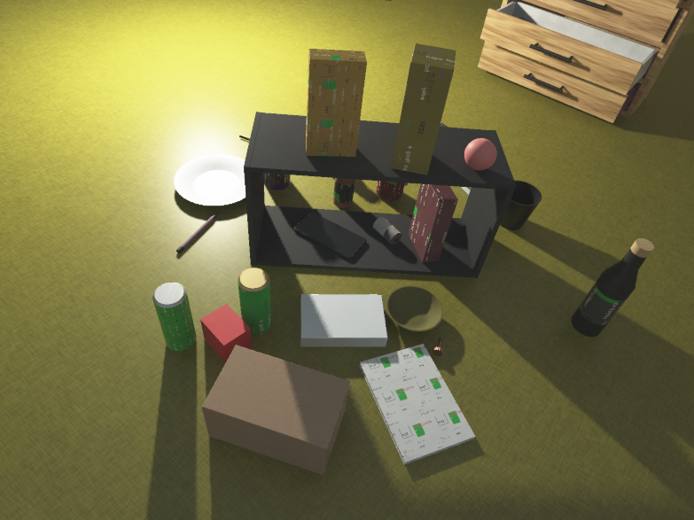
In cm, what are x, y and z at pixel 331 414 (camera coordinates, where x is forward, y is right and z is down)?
(73.9, -2.2, 22.5)

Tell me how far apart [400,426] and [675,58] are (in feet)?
6.547

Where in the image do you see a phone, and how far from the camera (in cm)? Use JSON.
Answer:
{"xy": [331, 236], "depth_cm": 110.8}

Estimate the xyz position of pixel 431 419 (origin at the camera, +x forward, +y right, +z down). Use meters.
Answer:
(0.843, 0.140, 0.265)

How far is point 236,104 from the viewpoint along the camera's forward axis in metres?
1.472

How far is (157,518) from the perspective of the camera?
0.714 m

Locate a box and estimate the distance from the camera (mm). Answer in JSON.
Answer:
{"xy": [342, 321], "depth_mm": 941}

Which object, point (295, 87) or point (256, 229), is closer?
point (256, 229)

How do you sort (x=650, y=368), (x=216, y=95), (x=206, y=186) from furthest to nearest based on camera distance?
(x=216, y=95) > (x=206, y=186) > (x=650, y=368)

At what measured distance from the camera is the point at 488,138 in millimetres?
1004

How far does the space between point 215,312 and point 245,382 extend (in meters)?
0.177

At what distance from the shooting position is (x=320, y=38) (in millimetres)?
1827

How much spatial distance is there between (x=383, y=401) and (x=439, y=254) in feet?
1.191

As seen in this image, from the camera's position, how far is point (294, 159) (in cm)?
89.9

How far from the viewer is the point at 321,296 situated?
0.976 m

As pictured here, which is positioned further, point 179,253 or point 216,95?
point 216,95

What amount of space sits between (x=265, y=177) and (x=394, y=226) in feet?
1.088

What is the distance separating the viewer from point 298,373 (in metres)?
0.780

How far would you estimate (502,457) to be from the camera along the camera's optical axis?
0.820 metres
